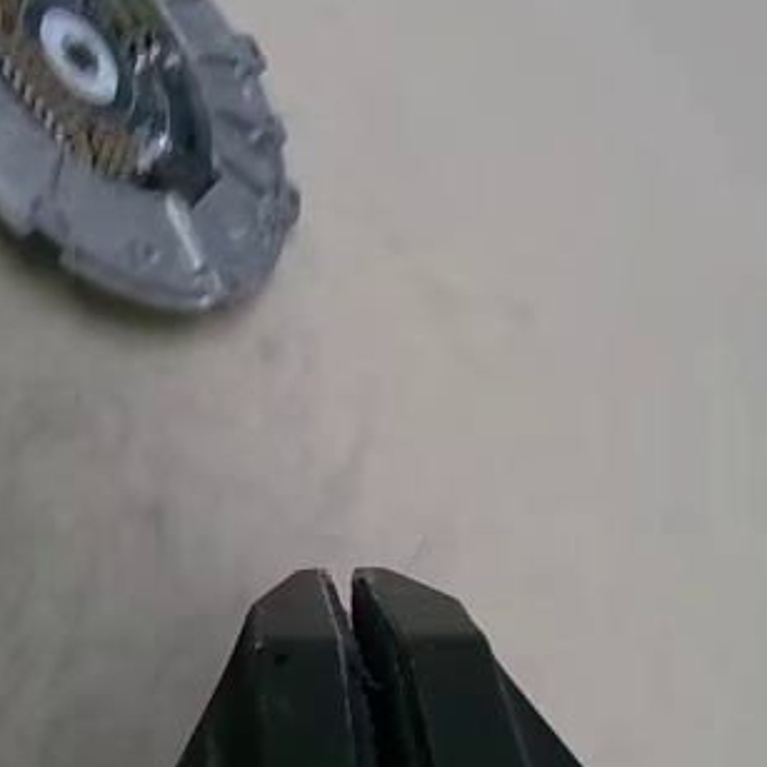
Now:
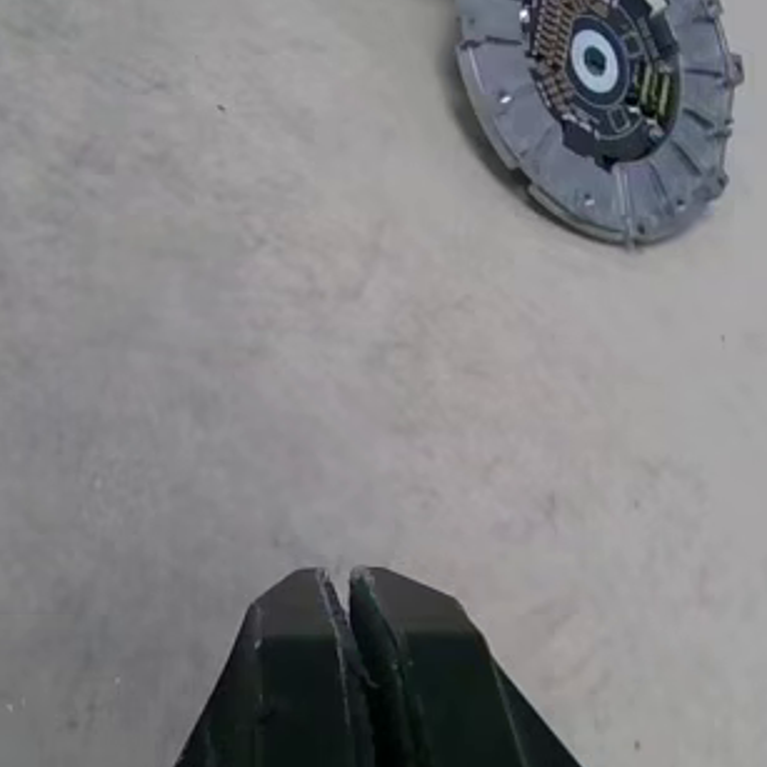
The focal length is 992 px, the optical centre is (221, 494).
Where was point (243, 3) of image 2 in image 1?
out of view
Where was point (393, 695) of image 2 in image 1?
on the gripper
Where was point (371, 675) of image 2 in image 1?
on the gripper
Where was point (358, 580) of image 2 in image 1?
on the gripper
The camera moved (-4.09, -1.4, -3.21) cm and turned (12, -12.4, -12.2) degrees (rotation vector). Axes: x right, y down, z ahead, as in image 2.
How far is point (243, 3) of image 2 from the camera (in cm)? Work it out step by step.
Match in image 1: out of view, so can't triangulate
Depth ≈ 19.7 cm
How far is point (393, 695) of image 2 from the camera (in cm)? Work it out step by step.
Match in image 1: it moves with the camera, so can't triangulate
Depth ≈ 7.0 cm
